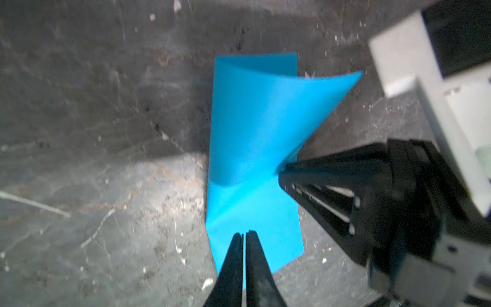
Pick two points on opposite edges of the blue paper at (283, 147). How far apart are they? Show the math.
Actual span ≈ 20.8 cm
Edges: (276, 270), (289, 53)
Apparent span = √((289 - 276)² + (270 - 53)²) = 217 px
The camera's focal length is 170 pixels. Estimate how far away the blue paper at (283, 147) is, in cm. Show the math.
Depth = focal length · actual span / apparent span = 170 · 20.8 / 217 = 16.3 cm
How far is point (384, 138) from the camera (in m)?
0.217
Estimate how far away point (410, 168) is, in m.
0.098
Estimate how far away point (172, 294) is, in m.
0.156
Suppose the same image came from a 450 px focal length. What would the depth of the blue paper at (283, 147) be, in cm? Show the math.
Depth = focal length · actual span / apparent span = 450 · 20.8 / 217 = 43.1 cm
